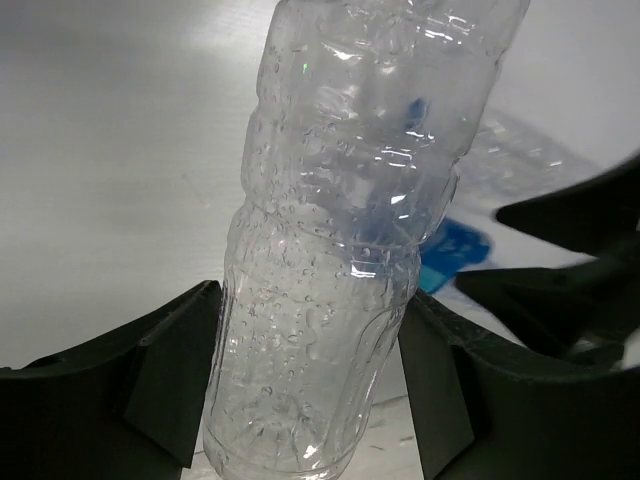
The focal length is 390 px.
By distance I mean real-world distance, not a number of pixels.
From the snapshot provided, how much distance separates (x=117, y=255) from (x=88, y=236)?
19 mm

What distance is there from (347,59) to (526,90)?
275mm

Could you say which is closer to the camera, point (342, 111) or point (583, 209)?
point (342, 111)

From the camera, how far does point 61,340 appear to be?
0.239m

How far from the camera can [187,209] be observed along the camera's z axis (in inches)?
9.90

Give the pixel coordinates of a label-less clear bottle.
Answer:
[350,221]

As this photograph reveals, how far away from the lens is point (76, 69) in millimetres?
208

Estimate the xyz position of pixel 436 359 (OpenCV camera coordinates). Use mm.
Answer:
(25, 25, 87)

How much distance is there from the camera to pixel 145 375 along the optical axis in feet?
0.250

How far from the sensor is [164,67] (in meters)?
0.225

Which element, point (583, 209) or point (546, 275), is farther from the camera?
point (583, 209)

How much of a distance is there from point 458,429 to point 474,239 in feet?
0.803

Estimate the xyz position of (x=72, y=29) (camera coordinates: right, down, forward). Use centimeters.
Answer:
(-13.1, -11.3, 20.3)

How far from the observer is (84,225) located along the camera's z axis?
0.229 metres

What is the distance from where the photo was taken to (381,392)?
0.368 metres

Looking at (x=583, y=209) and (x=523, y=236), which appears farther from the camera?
(x=523, y=236)

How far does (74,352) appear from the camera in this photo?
0.083 m

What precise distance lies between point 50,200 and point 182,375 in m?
0.180
